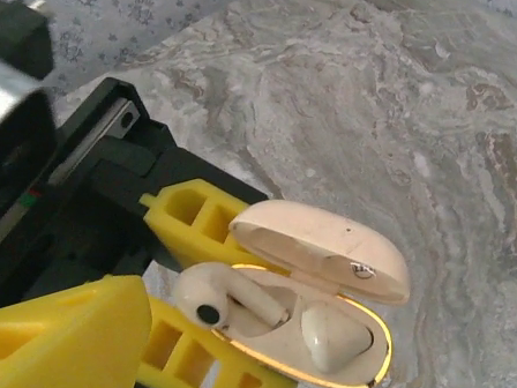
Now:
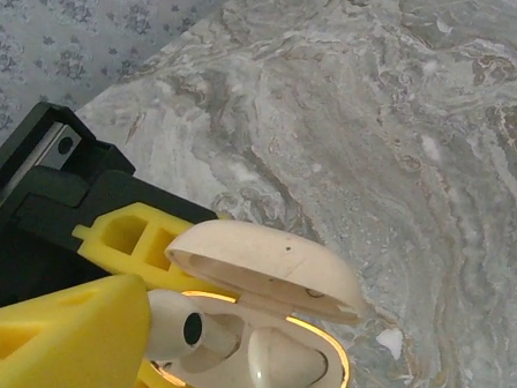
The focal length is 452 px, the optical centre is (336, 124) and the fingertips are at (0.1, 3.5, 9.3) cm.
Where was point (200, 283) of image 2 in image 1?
[252, 258]
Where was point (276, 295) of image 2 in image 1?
[325, 273]
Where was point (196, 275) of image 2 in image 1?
[251, 250]
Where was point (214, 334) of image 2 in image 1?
[266, 304]
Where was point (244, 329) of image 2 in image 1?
[296, 301]
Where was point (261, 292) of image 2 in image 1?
[310, 270]
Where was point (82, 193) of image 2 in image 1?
[149, 164]
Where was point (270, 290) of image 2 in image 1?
[321, 268]
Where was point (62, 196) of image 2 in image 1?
[132, 165]
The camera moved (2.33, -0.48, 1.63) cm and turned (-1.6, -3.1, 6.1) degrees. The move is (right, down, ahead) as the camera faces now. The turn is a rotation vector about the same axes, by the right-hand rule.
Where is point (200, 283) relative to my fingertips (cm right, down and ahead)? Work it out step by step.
Same point in image 1: (252, 258)
Lens distortion: small
Corrected for the turn = (252, 258) rotated by (1.6, 3.1, -6.1) degrees = (291, 250)
Disparity in x = 291 - 200 = 91 px
Pixels from centre = 291 - 336 = -45 px
Depth = (focal length * move right - pixels from centre * move ahead) / disparity = (452 * 2.33 - (-45) * 1.63) / 91 = (1053.16 - (-73.35)) / 91 = 1126.51 / 91 = 12.4 cm
Right of the camera = (x - centre x) * depth / focal length = (200 - 336) * 12.4 / 452 = -3.7 cm
Down from the camera = (y - centre y) * depth / focal length = (283 - 124) * 12.4 / 452 = 4.4 cm
From the fingertips = (right, down, depth) - fingertips = (-3.7, 4.4, 12.4) - (0.1, 3.5, 9.3) = (-3.8, 0.9, 3.1) cm
Between the fingers? no
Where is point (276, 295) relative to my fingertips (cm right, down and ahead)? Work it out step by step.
Same point in image 1: (325, 273)
Lens distortion: small
Corrected for the turn = (325, 273) rotated by (1.6, 3.1, -6.1) degrees = (365, 258)
Disparity in x = 365 - 276 = 89 px
Pixels from centre = 365 - 336 = 29 px
Depth = (focal length * move right - pixels from centre * move ahead) / disparity = (452 * 2.33 - 29 * 1.63) / 89 = (1053.16 - 47.27) / 89 = 1005.89 / 89 = 11.3 cm
Right of the camera = (x - centre x) * depth / focal length = (276 - 336) * 11.3 / 452 = -1.5 cm
Down from the camera = (y - centre y) * depth / focal length = (295 - 124) * 11.3 / 452 = 4.3 cm
From the fingertips = (right, down, depth) - fingertips = (-1.5, 4.3, 11.3) - (0.1, 3.5, 9.3) = (-1.6, 0.8, 2.0) cm
Between the fingers? maybe
